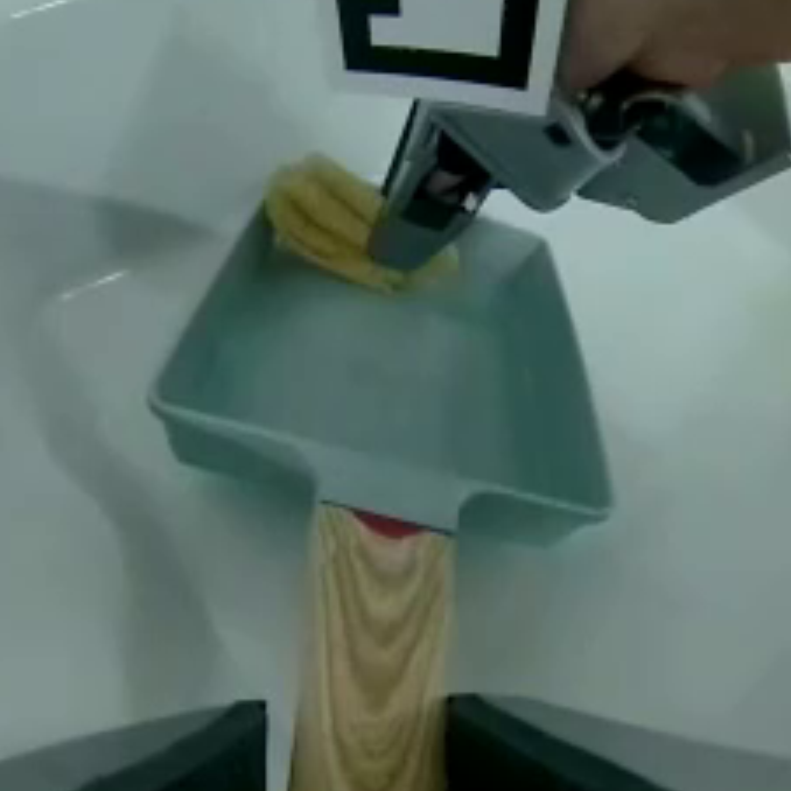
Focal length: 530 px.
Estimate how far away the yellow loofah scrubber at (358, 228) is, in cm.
27.1
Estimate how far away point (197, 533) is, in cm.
19.9
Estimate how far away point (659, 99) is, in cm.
13.2
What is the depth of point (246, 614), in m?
0.188
